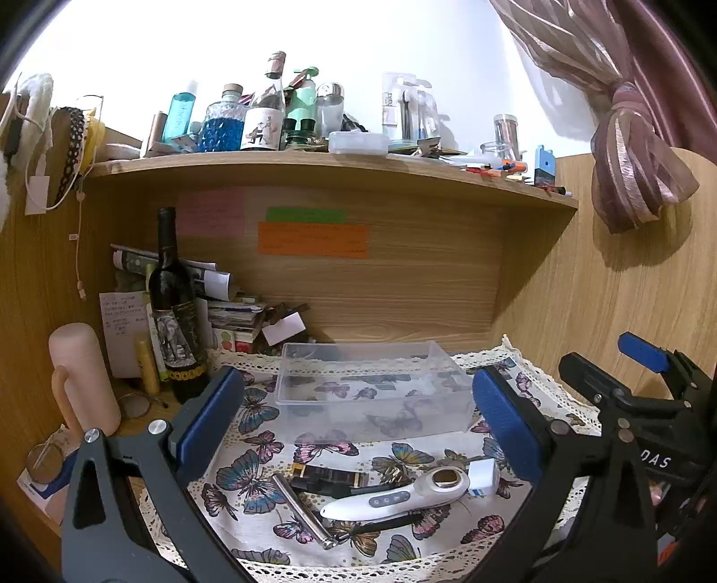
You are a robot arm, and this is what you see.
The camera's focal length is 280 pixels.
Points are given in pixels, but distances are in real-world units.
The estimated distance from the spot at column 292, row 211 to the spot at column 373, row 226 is six inches.
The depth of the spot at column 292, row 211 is nineteen inches.
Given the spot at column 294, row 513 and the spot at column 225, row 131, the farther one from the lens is the spot at column 225, row 131.
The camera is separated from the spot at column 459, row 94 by nineteen inches.
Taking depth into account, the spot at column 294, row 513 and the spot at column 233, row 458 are four inches apart.
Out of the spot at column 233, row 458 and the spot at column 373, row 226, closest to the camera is the spot at column 233, row 458.
